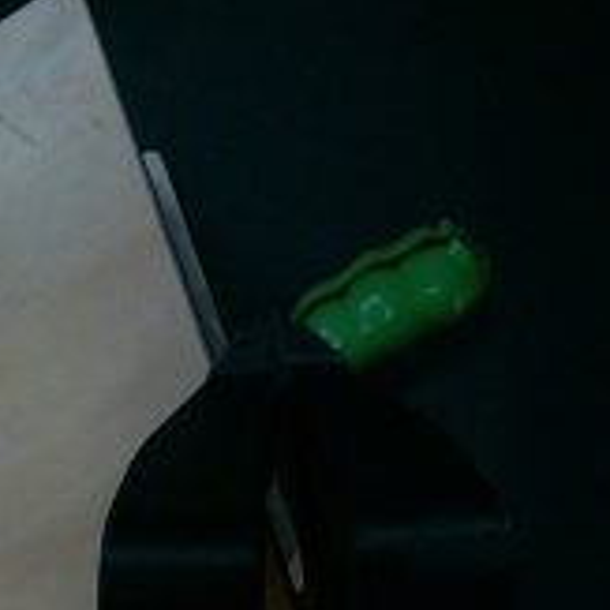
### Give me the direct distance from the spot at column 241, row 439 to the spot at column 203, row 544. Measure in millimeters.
21 mm.

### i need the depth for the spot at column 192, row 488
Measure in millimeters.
80 mm.

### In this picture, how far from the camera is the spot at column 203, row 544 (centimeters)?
7.2 cm.

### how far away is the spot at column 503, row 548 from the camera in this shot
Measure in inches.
3.0 in.

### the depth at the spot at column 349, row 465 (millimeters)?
85 mm.

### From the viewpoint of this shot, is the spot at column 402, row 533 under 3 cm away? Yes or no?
No.

